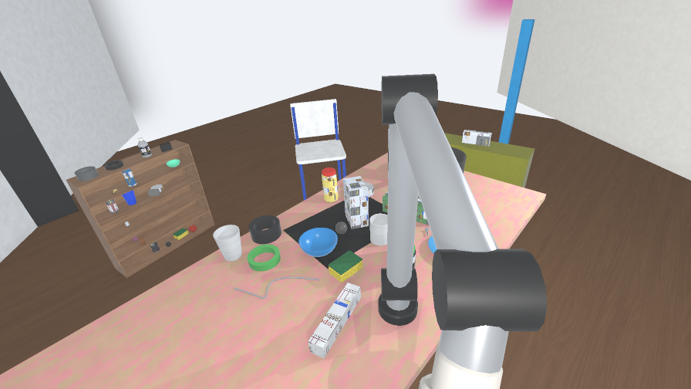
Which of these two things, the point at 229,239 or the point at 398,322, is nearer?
the point at 398,322

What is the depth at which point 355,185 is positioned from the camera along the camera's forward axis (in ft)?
3.855

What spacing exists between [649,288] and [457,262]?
2572 millimetres

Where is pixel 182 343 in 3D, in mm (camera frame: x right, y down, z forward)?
(-419, 383, 860)

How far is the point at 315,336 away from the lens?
807mm

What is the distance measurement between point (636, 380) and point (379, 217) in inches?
63.05

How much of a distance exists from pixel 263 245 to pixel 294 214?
9.13 inches

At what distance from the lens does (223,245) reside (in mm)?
1070

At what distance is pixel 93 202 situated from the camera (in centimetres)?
217.4

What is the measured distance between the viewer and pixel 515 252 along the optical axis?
0.330 meters

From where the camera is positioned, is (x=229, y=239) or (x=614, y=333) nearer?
(x=229, y=239)

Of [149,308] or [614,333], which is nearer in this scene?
[149,308]

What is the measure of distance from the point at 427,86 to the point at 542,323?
37.1 centimetres

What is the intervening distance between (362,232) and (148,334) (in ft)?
2.312

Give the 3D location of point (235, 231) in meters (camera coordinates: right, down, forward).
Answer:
(-0.371, 0.126, 1.131)

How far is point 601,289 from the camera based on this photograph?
2107mm

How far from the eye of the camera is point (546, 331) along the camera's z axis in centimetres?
187.7

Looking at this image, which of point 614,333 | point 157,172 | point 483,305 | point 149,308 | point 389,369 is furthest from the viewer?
point 157,172

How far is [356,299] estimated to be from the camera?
926 mm

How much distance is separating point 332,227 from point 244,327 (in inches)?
18.78

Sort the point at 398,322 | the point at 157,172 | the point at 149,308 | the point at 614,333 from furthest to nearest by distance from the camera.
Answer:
the point at 157,172
the point at 614,333
the point at 149,308
the point at 398,322

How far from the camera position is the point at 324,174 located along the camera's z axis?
1331mm

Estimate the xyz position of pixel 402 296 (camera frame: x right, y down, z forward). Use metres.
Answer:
(0.142, 0.252, 0.827)
